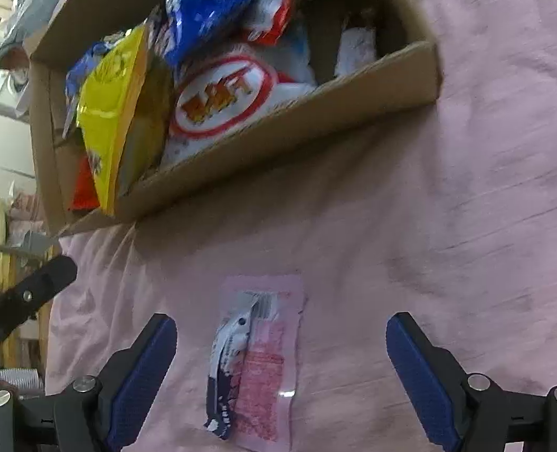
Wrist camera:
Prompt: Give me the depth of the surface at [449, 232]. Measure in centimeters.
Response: 13.8 centimeters.

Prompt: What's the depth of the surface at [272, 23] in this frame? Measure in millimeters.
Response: 141 millimeters.

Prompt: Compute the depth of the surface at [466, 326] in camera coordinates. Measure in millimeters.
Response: 122 millimeters.

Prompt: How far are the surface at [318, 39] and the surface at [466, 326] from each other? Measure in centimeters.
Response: 18.7 centimeters.

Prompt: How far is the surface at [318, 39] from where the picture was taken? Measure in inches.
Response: 7.3 inches.

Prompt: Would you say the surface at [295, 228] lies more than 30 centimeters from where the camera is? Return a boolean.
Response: False

